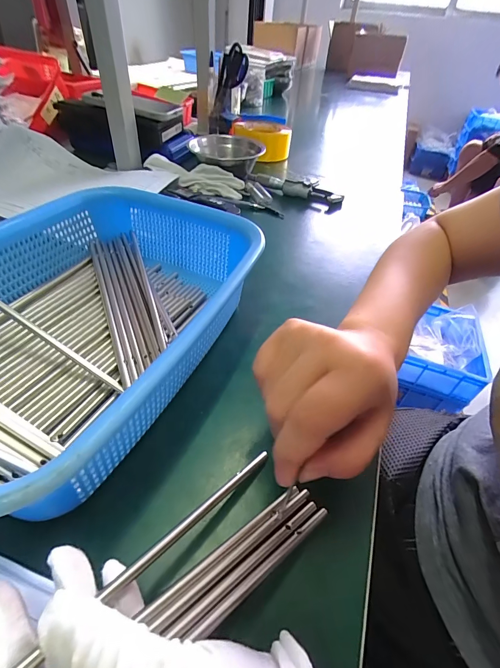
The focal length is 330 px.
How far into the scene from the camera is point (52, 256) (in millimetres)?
320

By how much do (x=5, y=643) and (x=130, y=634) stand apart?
4.5cm

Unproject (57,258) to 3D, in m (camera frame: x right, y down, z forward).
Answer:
(-0.187, -0.073, 0.325)

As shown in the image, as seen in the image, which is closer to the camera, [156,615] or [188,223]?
[156,615]

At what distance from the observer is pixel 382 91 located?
1.444 metres

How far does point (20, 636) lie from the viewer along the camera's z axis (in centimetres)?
12.4

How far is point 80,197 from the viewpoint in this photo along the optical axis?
0.328 meters

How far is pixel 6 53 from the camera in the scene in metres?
0.578

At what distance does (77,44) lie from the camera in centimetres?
64.5

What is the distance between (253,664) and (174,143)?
639mm

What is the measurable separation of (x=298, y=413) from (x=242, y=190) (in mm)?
454

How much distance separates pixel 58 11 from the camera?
615mm

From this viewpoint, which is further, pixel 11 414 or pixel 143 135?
pixel 143 135

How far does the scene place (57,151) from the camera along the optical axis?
1.719 ft

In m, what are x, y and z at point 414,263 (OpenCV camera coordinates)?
(0.142, -0.061, 0.288)

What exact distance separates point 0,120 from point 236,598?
2.200 ft

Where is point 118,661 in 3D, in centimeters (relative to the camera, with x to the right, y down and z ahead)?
(-4.4, 10.9, 11.1)

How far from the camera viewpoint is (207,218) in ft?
1.059

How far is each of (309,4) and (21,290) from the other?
239.2cm

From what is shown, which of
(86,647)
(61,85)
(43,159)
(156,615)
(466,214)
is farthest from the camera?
(61,85)

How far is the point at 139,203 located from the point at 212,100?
1.653 feet

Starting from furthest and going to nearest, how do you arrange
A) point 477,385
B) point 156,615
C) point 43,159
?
point 477,385 → point 43,159 → point 156,615

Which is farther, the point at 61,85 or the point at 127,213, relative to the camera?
the point at 61,85
